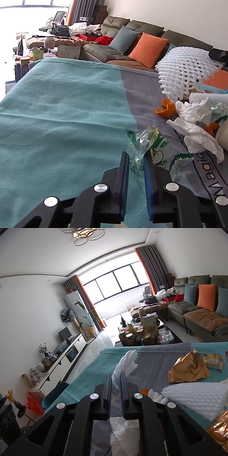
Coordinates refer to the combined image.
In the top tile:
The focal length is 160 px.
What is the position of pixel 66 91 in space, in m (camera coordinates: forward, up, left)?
(0.271, 0.038, 0.083)

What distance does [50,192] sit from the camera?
12.0cm

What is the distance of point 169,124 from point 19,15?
4893 mm

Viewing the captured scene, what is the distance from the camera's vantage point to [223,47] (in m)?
1.379

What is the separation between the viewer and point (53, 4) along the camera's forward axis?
12.014ft

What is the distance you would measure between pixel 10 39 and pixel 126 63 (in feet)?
12.281

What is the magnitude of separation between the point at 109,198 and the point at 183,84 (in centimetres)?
19.8

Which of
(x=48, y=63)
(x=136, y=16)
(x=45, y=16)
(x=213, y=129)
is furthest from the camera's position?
(x=45, y=16)

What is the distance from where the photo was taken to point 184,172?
6.63 inches

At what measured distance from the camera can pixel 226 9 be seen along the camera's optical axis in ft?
3.977

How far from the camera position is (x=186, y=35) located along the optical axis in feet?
5.312

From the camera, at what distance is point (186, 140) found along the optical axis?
20.4cm

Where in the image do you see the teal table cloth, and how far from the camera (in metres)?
(41, 129), 0.181 metres

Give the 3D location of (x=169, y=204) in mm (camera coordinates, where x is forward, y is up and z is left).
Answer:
(68, -44, -26)

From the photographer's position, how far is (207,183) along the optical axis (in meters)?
0.158

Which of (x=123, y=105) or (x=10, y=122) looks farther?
(x=123, y=105)

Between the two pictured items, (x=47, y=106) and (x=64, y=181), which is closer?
(x=64, y=181)

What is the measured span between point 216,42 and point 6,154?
197.3 cm
